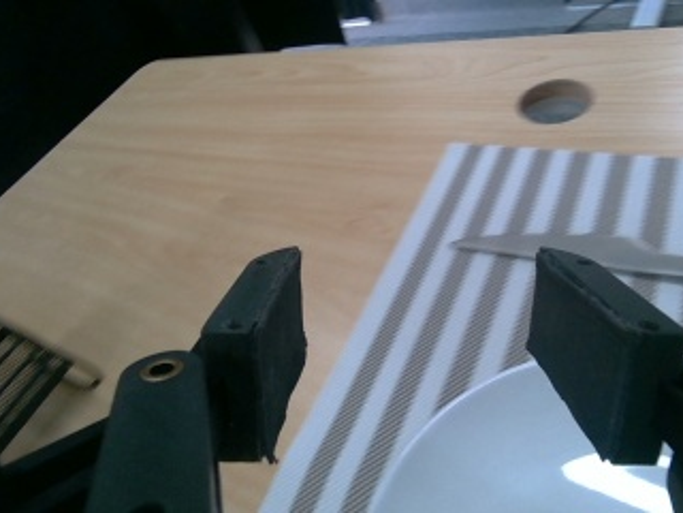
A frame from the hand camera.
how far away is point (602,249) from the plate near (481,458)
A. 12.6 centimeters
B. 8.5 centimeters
A

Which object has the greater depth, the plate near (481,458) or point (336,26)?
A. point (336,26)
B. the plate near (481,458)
A

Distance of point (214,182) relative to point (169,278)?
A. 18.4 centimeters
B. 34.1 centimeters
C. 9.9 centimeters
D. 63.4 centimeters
C

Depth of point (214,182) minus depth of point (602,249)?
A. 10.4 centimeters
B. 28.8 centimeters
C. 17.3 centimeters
C

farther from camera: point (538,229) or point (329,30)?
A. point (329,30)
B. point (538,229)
A

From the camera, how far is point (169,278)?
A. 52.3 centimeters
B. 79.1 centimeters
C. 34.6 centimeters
C

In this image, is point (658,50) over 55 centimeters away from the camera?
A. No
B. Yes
A

